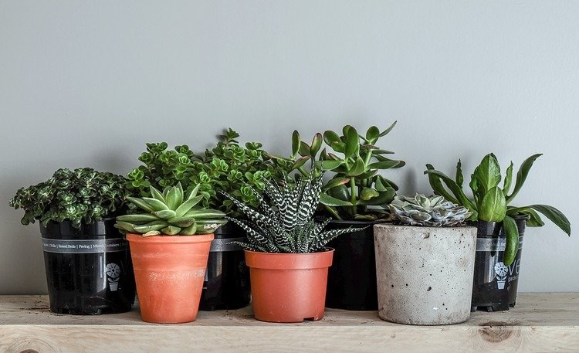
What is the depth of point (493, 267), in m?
1.201
